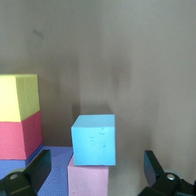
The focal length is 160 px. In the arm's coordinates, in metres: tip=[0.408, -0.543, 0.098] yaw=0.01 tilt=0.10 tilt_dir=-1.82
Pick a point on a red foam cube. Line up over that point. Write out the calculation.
Red foam cube: pixel (10, 139)
Where the gripper would land: (100, 138)
Gap right in the picture ≈ -0.126 m
Gap up in the picture ≈ 0.001 m
Picture right, in the arm's axes = (cos(yaw), sin(yaw)) = (cos(0.01), sin(0.01)) = (1.000, 0.010)
Picture up, in the arm's axes = (-sin(yaw), cos(yaw)) = (-0.010, 1.000)
Move = gap right × picture right + gap up × picture up = -0.126 × (1.000, 0.010) + 0.001 × (-0.010, 1.000) = (-0.126, 0.000) m
Goal = tip + move = (0.408, -0.543) + (-0.126, 0.000) = (0.282, -0.543) m
Distance to move = √((-0.126)² + 0.000²) = 0.126 m
Lined up already (within 0.02 m)? 0.126 ≥ 0.02, so no
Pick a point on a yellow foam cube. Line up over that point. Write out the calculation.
Yellow foam cube: pixel (7, 98)
Where the gripper would land: (100, 138)
Gap right in the picture ≈ -0.120 m
Gap up in the picture ≈ 0.058 m
Picture right, in the arm's axes = (cos(yaw), sin(yaw)) = (cos(0.01), sin(0.01)) = (1.000, 0.010)
Picture up, in the arm's axes = (-sin(yaw), cos(yaw)) = (-0.010, 1.000)
Move = gap right × picture right + gap up × picture up = -0.120 × (1.000, 0.010) + 0.058 × (-0.010, 1.000) = (-0.121, 0.057) m
Goal = tip + move = (0.408, -0.543) + (-0.121, 0.057) = (0.287, -0.486) m
Distance to move = √((-0.121)² + 0.057²) = 0.134 m
Lined up already (within 0.02 m)? 0.134 ≥ 0.02, so no
